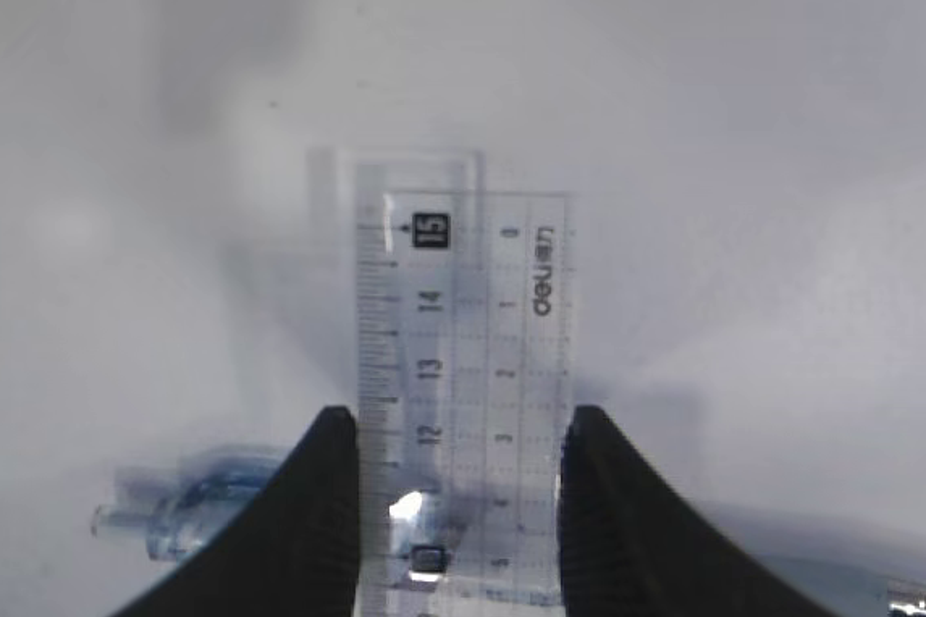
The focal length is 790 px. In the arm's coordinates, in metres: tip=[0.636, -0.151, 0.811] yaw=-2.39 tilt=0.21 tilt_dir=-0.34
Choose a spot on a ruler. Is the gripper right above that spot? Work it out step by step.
Ruler: at (461, 277)
Going straight down, the gripper lands at: (462, 396)
Gap right in the picture ≈ -0.001 m
Gap up in the picture ≈ 0.020 m
Picture right, in the arm's axes = (cos(yaw), sin(yaw)) = (cos(-2.39), sin(-2.39)) = (-0.731, -0.683)
Picture up, in the arm's axes = (-sin(yaw), cos(yaw)) = (0.683, -0.731)
Move = gap right × picture right + gap up × picture up = -0.001 × (-0.731, -0.683) + 0.020 × (0.683, -0.731) = (0.014, -0.014) m
New position = tip + move = (0.636, -0.151) + (0.014, -0.014) = (0.650, -0.165) m
Length of the move = √(0.014² + (-0.014)²) = 0.01980 m
Lined up (within 0.02 m)? 0.01980 < 0.02, so yes
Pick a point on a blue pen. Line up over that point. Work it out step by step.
Blue pen: at (202, 496)
Going straight down, the gripper lands at: (462, 396)
Gap right in the picture ≈ -0.047 m
Gap up in the picture ≈ -0.021 m
Picture right, in the arm's axes = (cos(yaw), sin(yaw)) = (cos(-2.39), sin(-2.39)) = (-0.731, -0.683)
Picture up, in the arm's axes = (-sin(yaw), cos(yaw)) = (0.683, -0.731)
Move = gap right × picture right + gap up × picture up = -0.047 × (-0.731, -0.683) + (-0.021) × (0.683, -0.731) = (0.020, 0.047) m
New position = tip + move = (0.636, -0.151) + (0.020, 0.047) = (0.656, -0.104) m
Length of the move = √(0.020² + 0.047²) = 0.051 m
Lined up before moving (within 0.02 m)? 0.051 ≥ 0.02, so no
